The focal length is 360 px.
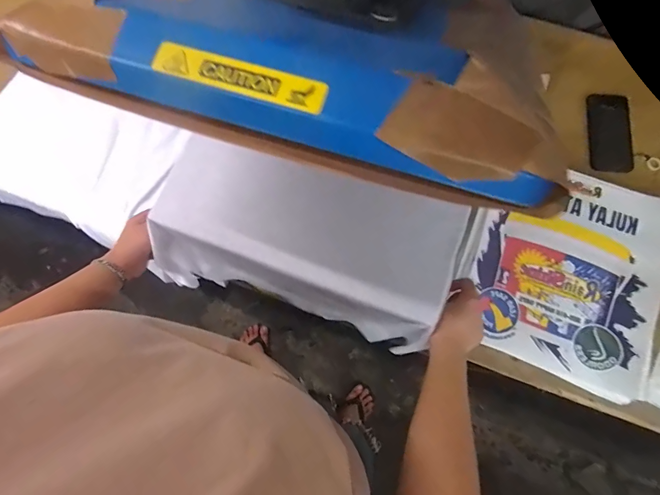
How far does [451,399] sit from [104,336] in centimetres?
36.2

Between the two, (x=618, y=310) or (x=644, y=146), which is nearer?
(x=618, y=310)

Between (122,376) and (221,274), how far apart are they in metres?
0.456

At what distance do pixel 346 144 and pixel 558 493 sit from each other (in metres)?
1.592

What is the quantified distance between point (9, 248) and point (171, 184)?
6.288ft

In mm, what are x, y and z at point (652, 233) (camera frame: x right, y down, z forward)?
(566, -25, 639)

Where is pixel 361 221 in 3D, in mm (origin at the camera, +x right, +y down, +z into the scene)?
(46, -38, 532)

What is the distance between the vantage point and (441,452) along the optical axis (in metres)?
0.371

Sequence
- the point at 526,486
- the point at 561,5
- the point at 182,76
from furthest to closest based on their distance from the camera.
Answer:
the point at 526,486
the point at 561,5
the point at 182,76

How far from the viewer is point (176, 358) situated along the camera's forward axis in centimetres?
28.4

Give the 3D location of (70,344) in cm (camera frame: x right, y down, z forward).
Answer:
(-18.3, 6.8, 25.7)

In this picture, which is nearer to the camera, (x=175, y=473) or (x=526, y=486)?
(x=175, y=473)

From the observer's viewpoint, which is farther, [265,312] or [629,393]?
[265,312]

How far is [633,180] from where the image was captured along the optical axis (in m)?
0.688

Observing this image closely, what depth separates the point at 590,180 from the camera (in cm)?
67.4

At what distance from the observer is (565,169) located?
0.672 m

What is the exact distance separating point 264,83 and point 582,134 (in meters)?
0.724

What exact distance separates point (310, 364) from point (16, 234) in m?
1.671

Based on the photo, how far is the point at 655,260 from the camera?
0.626 meters

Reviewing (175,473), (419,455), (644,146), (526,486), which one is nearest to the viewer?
(175,473)

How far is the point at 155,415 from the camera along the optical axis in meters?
0.224

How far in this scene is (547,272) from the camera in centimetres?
63.5

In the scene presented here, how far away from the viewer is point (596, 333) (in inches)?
23.95
